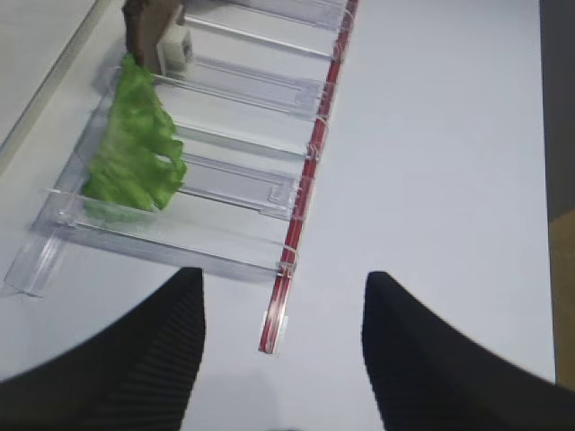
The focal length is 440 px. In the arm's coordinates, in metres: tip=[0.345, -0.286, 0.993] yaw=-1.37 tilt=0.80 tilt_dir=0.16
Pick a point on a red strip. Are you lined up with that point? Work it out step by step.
Red strip: at (272, 327)
Going straight down, the gripper lands at: (275, 356)
Offset right in the picture ≈ -0.002 m
Offset up in the picture ≈ 0.019 m
Picture right, in the arm's axes = (cos(yaw), sin(yaw)) = (cos(-1.37), sin(-1.37)) = (0.199, -0.980)
Picture up, in the arm's axes = (-sin(yaw), cos(yaw)) = (0.980, 0.199)
Move = offset right * picture right + offset up * picture up = -0.002 * (0.199, -0.980) + 0.019 * (0.980, 0.199) = (0.018, 0.006) m
Goal = tip + move = (0.345, -0.286) + (0.018, 0.006) = (0.363, -0.280) m
Distance to move = sqrt(0.018^2 + 0.006^2) = 0.019 m
Lined up (within 0.02 m)? 0.019 < 0.02, so yes
